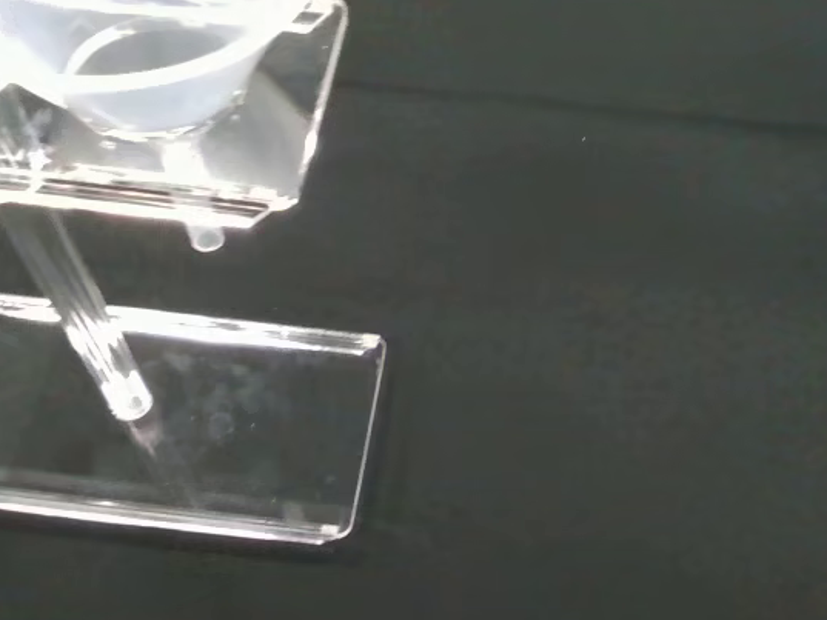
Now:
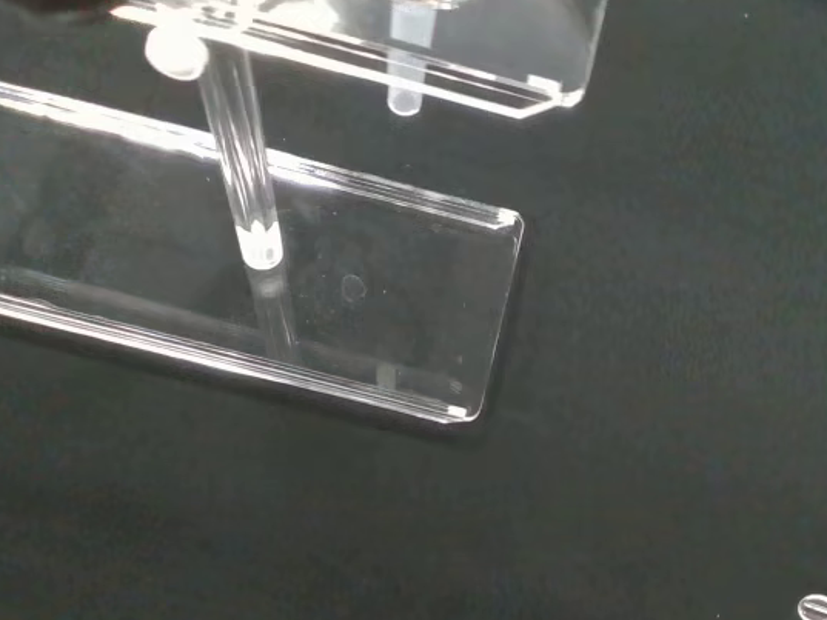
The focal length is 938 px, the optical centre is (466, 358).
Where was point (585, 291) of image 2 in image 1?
[450, 400]
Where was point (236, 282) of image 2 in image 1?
[107, 435]
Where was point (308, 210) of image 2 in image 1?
[176, 358]
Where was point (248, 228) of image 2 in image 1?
[107, 379]
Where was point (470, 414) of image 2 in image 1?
[342, 531]
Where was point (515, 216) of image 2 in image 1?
[377, 339]
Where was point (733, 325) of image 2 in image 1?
[595, 413]
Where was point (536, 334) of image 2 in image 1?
[404, 446]
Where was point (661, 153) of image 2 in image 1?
[512, 266]
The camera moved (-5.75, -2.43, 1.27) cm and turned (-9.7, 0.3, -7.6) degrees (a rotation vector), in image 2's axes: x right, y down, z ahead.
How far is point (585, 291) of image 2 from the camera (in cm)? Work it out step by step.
Match in image 1: (450, 400)
Lens distortion: small
Without the rotation = (450, 400) rotated by (9.7, -0.3, 7.6) degrees = (450, 238)
Disparity in x = 450 - 585 = -135 px
Pixels from centre = 450 - 466 = -16 px
Depth = (focal length × move right - pixels from centre × move ahead) / disparity = (938 × (-5.75) - (-16) × 1.27) / (-135) = (-5393.5 - (-20.32)) / (-135) = -5373.18 / (-135) = 39.8 cm
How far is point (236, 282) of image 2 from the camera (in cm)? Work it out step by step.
Match in image 1: (107, 435)
Lens distortion: small
Without the rotation = (107, 435) rotated by (9.7, -0.3, 7.6) degrees = (103, 227)
Disparity in x = 103 - 236 = -133 px
Pixels from centre = 103 - 466 = -363 px
Depth = (focal length × move right - pixels from centre × move ahead) / disparity = (938 × (-5.75) - (-363) × 1.27) / (-133) = (-5393.5 - (-461.01)) / (-133) = -4932.49 / (-133) = 37.1 cm
